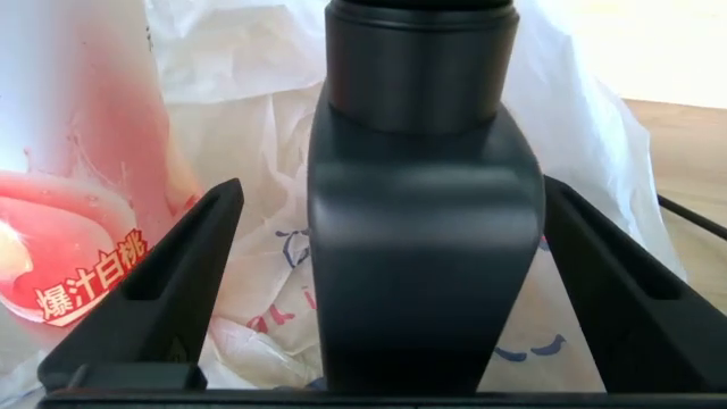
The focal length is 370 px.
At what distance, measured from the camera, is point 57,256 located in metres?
0.084

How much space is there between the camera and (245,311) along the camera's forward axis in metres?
0.152

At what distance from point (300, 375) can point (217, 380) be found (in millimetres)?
31

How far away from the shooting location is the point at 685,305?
0.248 feet

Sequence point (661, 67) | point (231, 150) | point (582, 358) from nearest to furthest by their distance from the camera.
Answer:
point (582, 358), point (231, 150), point (661, 67)

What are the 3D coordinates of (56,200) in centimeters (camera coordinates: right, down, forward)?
(-6.3, -0.1, 7.6)

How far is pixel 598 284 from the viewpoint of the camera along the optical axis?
9.0 cm

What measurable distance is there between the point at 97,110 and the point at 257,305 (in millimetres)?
104

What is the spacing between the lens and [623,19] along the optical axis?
0.984 ft

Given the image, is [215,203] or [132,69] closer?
[132,69]

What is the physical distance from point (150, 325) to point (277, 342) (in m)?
0.085

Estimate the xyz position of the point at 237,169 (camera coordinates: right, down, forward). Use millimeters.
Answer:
(-62, -17, 186)

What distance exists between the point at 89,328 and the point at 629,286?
106 mm

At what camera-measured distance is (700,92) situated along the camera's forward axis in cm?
31.9

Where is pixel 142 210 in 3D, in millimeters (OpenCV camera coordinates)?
(-54, 2, 92)

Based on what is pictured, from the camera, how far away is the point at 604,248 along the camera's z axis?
0.299 ft

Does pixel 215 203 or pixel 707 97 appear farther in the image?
pixel 707 97

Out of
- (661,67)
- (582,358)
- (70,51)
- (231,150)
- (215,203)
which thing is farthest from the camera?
(661,67)

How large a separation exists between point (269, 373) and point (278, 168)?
98 millimetres

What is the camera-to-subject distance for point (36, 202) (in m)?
0.075

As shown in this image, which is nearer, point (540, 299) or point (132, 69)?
point (132, 69)

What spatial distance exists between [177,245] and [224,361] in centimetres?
6.9

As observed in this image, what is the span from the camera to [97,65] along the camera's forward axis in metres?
0.070
